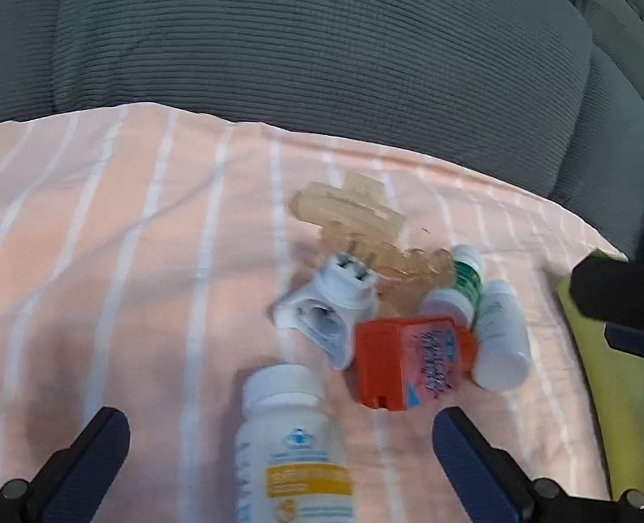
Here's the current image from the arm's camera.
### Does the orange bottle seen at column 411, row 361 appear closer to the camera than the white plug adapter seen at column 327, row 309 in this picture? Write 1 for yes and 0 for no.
1

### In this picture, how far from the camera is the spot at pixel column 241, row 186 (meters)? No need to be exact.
0.30

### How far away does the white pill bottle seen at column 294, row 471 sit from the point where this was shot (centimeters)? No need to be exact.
12

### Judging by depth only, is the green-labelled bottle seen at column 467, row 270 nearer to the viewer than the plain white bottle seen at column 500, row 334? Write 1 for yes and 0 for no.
0

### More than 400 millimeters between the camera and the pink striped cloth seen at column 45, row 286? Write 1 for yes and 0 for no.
0

